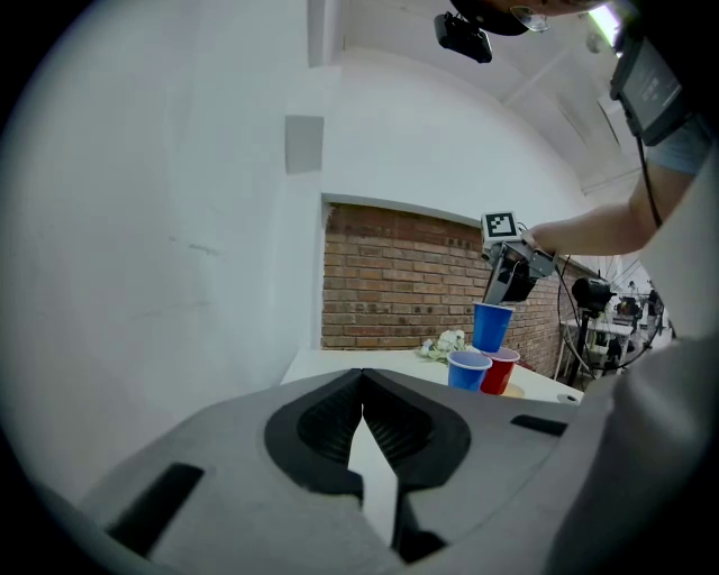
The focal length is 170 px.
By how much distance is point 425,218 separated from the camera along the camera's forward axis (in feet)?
3.000

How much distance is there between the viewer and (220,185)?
249 mm

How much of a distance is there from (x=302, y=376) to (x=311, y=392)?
16.62 inches

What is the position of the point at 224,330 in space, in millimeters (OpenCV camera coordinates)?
(-292, 94, 301)

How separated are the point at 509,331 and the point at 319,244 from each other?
57.62 inches

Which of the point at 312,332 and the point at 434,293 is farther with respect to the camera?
the point at 434,293

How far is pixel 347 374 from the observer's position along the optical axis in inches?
3.85

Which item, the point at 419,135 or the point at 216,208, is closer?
the point at 216,208

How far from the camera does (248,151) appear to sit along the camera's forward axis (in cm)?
31.0

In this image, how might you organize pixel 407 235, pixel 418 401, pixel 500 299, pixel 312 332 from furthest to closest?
1. pixel 407 235
2. pixel 312 332
3. pixel 500 299
4. pixel 418 401

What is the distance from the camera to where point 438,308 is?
0.927 m

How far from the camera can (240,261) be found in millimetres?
371

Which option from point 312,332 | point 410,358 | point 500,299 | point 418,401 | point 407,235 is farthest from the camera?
point 407,235

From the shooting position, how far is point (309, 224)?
24.45 inches

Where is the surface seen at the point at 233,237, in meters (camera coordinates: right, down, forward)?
(-0.290, -0.114, 0.326)

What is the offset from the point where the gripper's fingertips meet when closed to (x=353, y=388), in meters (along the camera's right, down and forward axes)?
(-0.012, 0.007, -0.017)

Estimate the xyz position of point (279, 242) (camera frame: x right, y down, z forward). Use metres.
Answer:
(-0.310, -0.173, 0.602)

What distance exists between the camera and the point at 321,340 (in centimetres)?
82.3

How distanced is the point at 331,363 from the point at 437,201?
86.5 centimetres

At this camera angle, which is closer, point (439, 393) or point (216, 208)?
point (439, 393)

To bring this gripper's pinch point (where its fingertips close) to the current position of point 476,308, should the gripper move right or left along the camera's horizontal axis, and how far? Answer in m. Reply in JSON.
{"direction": "right", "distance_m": 0.197}

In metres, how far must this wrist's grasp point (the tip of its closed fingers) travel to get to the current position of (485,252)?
0.340

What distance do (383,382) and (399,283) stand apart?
0.828m

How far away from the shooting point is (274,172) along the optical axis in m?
0.495

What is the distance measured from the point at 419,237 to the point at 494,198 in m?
0.571

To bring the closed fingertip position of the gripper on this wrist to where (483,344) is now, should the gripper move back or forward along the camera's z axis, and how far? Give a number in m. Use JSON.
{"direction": "forward", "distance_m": 0.137}

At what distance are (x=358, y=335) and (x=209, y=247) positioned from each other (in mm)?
736
